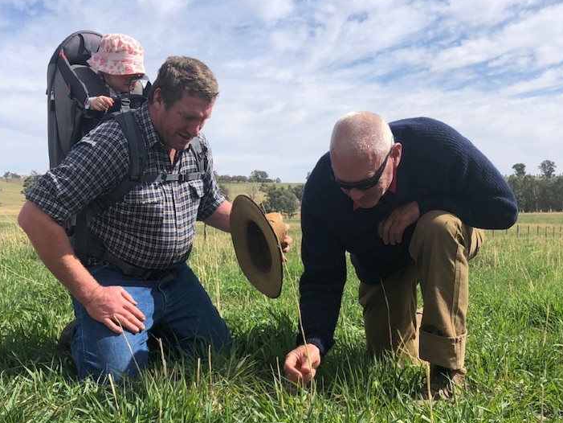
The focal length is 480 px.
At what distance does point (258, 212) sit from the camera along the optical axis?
292 cm

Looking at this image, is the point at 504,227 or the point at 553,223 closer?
the point at 504,227

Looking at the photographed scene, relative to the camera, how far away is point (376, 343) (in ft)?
11.0

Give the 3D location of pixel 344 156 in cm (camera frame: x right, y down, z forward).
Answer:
(34, -29, 255)

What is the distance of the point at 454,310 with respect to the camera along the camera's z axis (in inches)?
106

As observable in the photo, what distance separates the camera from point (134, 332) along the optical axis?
9.40ft

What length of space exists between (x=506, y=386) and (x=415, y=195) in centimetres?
118

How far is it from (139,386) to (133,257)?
3.10 ft

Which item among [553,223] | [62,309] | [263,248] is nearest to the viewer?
[263,248]

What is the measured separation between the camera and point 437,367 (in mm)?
2668

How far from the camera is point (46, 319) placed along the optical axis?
3.54 m

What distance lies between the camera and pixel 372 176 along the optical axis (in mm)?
2619

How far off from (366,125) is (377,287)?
4.56 feet

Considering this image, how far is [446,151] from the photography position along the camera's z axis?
2909 mm

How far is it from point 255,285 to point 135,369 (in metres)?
0.91

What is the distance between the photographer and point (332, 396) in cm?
245

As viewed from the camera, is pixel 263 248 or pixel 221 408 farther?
pixel 263 248

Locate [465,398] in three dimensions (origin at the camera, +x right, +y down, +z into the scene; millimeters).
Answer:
(936, 951, 2430)

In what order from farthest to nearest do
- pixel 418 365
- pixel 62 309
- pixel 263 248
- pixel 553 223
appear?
pixel 553 223 → pixel 62 309 → pixel 263 248 → pixel 418 365

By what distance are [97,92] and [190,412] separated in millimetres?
2495

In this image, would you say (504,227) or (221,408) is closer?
(221,408)

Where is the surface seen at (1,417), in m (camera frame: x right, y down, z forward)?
(-1.19, 0.87, 1.99)

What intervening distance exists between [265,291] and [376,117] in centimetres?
128
